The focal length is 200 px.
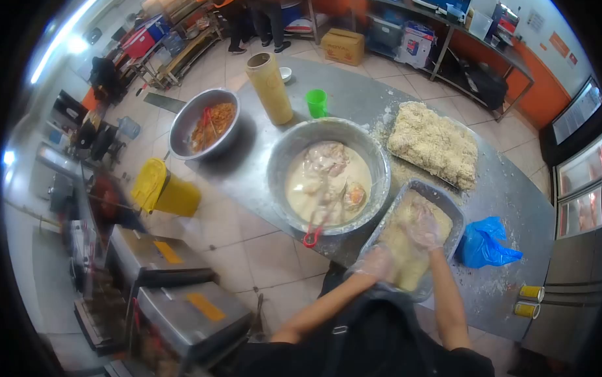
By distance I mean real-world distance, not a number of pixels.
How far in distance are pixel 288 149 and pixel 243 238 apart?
110.7 cm

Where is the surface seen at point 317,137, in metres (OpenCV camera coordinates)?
(0.058, -0.183, 0.704)

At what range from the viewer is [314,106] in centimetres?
70.9

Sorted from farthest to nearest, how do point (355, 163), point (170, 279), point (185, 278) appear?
point (185, 278) → point (170, 279) → point (355, 163)

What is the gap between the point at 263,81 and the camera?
577 mm

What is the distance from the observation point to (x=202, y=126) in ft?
2.911

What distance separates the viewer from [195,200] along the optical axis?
1.698 m

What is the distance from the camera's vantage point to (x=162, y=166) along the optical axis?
4.370ft

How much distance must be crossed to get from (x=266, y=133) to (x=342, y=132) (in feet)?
1.124

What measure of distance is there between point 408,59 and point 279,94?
1.886 meters

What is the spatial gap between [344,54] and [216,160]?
191.2 cm

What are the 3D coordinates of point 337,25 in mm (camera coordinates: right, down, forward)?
(421, -2089, 1906)

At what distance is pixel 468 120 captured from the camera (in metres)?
1.742

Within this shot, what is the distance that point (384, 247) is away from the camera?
48.3cm

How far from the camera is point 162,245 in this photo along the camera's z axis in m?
1.097

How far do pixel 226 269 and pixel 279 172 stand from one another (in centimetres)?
115.4

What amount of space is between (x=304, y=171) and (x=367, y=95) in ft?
1.536

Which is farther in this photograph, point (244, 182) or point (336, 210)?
point (244, 182)

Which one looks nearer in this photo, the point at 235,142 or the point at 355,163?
the point at 355,163

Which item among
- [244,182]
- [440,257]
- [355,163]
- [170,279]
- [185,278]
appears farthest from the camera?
[185,278]

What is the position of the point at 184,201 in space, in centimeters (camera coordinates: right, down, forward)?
(-109.4, 10.6, 165.2)

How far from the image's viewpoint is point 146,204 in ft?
3.936

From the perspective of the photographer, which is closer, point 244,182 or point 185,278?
point 244,182
